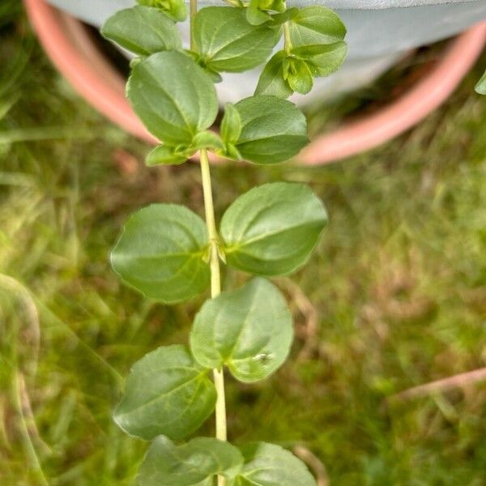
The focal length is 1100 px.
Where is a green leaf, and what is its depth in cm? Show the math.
Position in the image: (272, 228)
Edges: (225, 254), (321, 202)
Size in the image = √((321 - 225)² + (254 - 202)²) = 109 px
Real size ≈ 2.3 cm
Depth = focal length · real size / size in the image = 1100 · 2.3 / 109 = 23.2 cm
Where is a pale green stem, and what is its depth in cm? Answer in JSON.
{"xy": [287, 38], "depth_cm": 23.6}
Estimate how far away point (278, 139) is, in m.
0.230
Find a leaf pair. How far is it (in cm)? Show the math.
Position in the image: (244, 240)
Edges: (112, 266), (326, 215)
Size in the image = √((326 - 112)² + (266 - 215)²) = 220 px
Real size ≈ 4.5 cm
Depth = focal length · real size / size in the image = 1100 · 4.5 / 220 = 22.5 cm
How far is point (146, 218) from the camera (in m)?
0.226
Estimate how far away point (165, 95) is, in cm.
22.4
